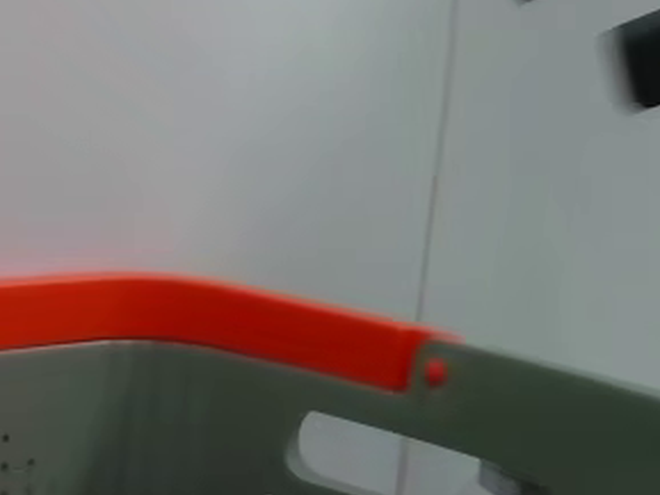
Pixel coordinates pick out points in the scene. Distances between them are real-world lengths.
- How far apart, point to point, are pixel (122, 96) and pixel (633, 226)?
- approximately 44.4 centimeters
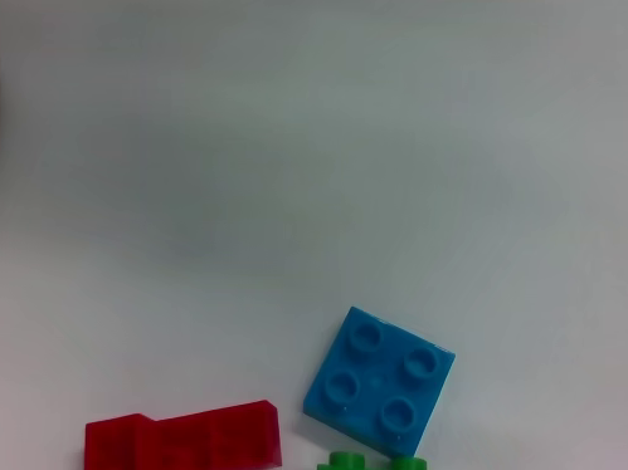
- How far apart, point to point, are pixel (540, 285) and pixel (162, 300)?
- approximately 11.1 centimeters
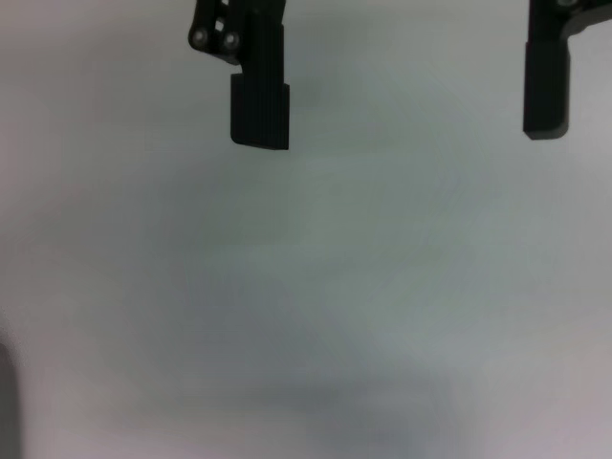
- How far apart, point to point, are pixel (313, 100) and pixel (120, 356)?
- approximately 13.9 centimeters
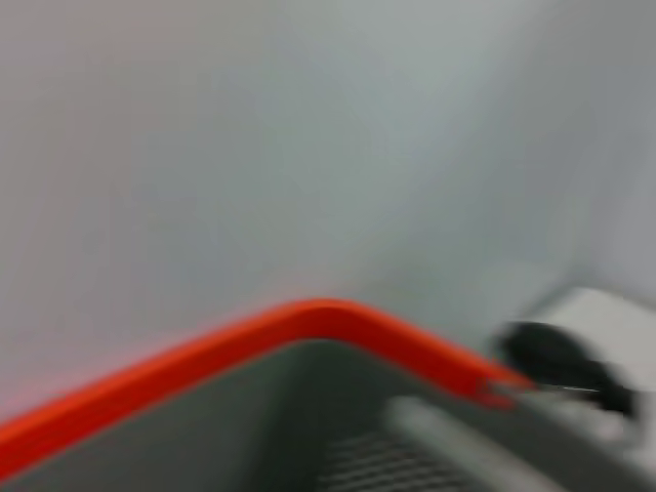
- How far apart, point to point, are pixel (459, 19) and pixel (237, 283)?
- approximately 19.5 centimeters
